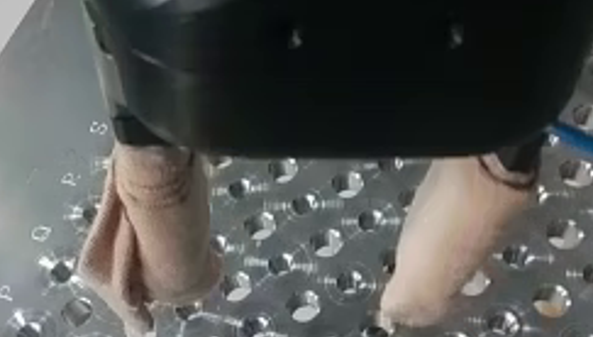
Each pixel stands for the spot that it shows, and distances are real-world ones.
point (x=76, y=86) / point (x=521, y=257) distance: 15.0 centimetres.
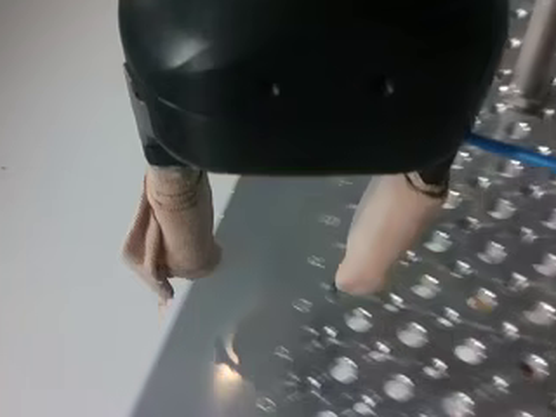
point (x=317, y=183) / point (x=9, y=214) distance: 15.4 centimetres.
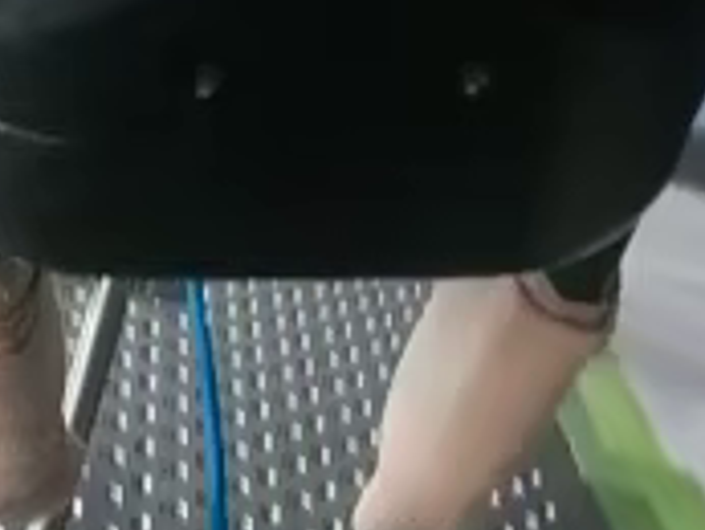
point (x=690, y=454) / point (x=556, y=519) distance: 11.1 centimetres.
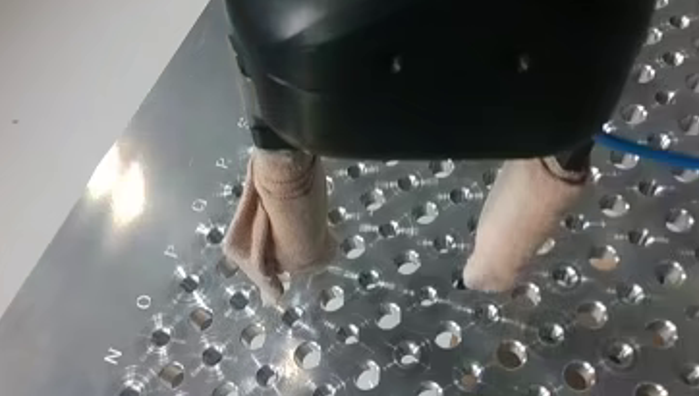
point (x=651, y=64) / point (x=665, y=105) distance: 2.0 centimetres.
